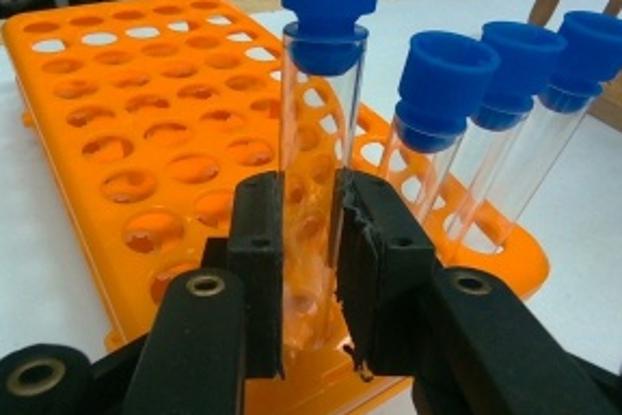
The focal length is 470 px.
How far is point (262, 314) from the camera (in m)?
0.081
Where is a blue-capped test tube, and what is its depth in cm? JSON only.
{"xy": [601, 37], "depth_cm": 9.9}
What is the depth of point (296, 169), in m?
0.078
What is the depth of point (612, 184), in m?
0.256
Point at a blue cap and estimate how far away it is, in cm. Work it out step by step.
Pixel: (452, 61)
Edge pixels: (428, 151), (459, 34)
Size in pixels = sqrt((459 - 428)**2 + (151 - 34)**2) = 121 px
Actual size ~ 2.3 cm
Distance from the camera = focal length * actual size / size in pixels = 470 * 2.3 / 121 = 8.9 cm
